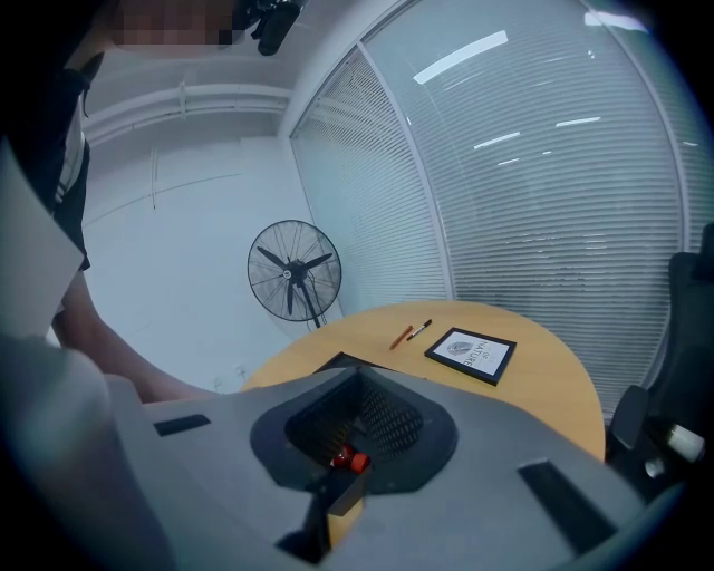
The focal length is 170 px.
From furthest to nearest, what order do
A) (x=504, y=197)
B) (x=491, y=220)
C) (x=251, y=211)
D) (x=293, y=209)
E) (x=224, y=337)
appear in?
(x=293, y=209), (x=251, y=211), (x=224, y=337), (x=491, y=220), (x=504, y=197)

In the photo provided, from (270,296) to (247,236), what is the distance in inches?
23.80

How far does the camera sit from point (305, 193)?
56.23 inches

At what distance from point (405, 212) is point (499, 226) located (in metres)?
0.45

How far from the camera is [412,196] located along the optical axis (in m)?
0.76

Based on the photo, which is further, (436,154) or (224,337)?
(224,337)

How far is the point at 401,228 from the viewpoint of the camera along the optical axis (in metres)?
0.87

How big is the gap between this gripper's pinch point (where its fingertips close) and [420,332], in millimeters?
514

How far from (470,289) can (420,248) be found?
1.057 feet

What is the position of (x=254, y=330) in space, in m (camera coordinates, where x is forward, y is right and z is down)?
(1.362, -0.931, 0.423)

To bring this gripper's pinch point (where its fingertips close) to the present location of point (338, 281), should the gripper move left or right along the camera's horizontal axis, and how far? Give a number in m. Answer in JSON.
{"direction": "left", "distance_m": 0.133}

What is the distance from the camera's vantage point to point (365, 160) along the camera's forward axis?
86.4 centimetres

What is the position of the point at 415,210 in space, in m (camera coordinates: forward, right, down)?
(0.774, 0.285, -0.366)

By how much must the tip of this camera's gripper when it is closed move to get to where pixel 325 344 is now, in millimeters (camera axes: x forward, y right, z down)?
(557, -127, 193)

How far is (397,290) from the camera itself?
104.7 centimetres

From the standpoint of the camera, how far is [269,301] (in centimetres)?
126.7

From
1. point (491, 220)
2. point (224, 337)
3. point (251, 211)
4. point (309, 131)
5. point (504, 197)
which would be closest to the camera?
point (504, 197)

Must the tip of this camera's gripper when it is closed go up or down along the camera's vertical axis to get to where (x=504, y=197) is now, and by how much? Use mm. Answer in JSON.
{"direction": "up", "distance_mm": 378}

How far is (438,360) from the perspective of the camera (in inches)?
15.40

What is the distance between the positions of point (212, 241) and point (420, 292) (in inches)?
65.77

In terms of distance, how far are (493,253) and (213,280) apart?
1.88 meters

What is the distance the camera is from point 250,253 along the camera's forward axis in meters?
1.18

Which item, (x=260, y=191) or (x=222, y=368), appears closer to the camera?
(x=222, y=368)

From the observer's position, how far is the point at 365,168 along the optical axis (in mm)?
889

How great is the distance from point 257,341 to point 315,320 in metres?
0.60

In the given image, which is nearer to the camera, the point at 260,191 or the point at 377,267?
the point at 377,267

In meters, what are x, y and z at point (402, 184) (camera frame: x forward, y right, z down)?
(0.770, 0.224, -0.505)
